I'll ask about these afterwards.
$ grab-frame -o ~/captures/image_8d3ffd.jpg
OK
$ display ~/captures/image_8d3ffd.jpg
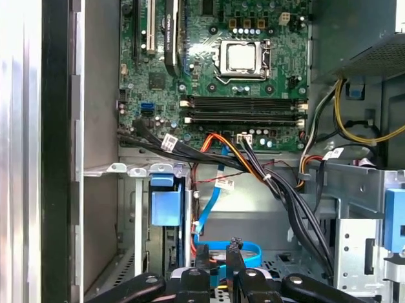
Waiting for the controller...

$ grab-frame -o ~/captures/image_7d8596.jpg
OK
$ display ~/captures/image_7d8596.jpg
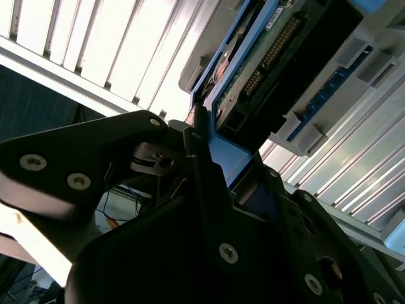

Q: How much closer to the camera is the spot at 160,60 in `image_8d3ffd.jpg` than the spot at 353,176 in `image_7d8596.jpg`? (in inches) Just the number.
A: 2.1
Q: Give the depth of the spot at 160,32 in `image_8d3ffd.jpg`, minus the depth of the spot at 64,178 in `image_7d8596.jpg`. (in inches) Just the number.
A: 10.2
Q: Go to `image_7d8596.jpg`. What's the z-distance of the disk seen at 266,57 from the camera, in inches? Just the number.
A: 4.5
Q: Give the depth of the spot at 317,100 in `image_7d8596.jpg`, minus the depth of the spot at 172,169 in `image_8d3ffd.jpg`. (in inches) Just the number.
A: 4.3
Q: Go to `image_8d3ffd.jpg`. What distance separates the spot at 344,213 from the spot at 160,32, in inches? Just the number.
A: 11.7
